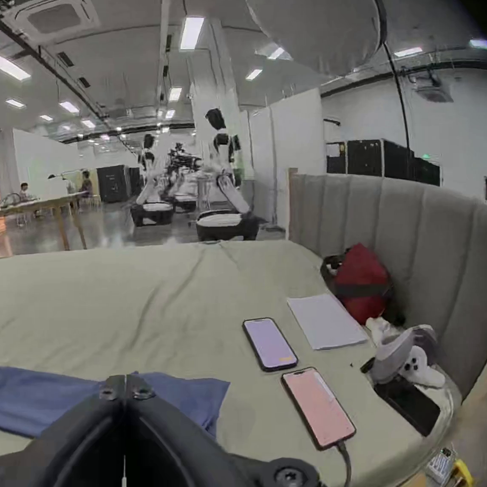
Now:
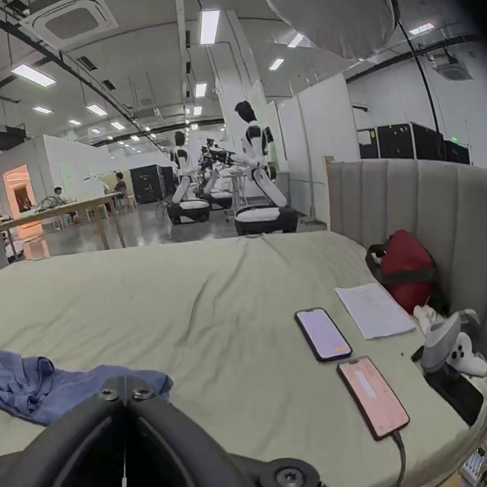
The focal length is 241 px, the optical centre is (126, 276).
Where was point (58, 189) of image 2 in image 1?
[24, 185]
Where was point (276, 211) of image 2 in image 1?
[237, 217]
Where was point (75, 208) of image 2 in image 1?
[39, 205]
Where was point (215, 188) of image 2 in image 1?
[180, 191]
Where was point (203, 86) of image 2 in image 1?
[178, 90]
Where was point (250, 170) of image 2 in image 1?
[215, 176]
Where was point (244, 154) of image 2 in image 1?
[211, 160]
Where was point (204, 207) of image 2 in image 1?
[167, 210]
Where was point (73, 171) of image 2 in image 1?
[40, 168]
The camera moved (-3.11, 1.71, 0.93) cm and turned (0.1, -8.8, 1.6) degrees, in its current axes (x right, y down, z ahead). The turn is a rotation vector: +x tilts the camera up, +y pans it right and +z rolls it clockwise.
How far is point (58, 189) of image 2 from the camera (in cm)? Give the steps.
Match in image 1: (24, 185)
Lens distortion: too large to triangulate
Depth by eye ≈ 653.5 cm
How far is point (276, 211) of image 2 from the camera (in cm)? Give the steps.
Match in image 1: (237, 217)
Lens distortion: too large to triangulate
Depth by eye ≈ 214.4 cm
